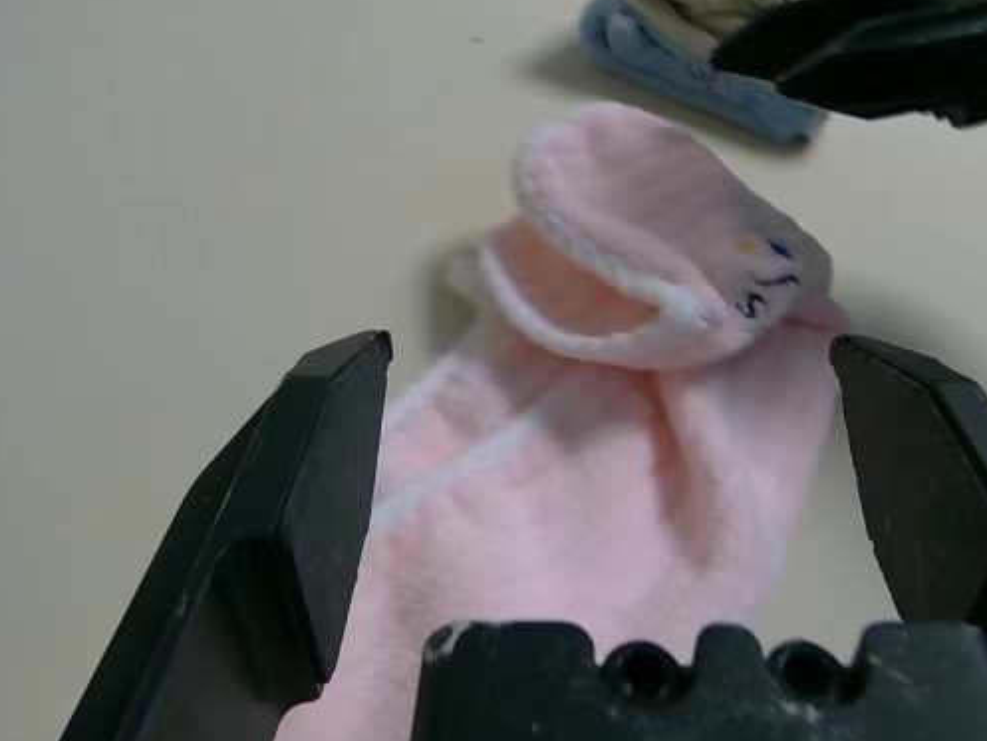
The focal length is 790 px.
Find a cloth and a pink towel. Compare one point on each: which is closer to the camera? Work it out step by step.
Cloth: pixel (618, 38), depth ≈ 47.0 cm
Pink towel: pixel (600, 465), depth ≈ 22.8 cm
Comparison: 22.8 < 47.0
Closer to the camera: pink towel
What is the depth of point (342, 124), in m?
0.384
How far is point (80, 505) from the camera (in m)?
0.207
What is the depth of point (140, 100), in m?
0.363
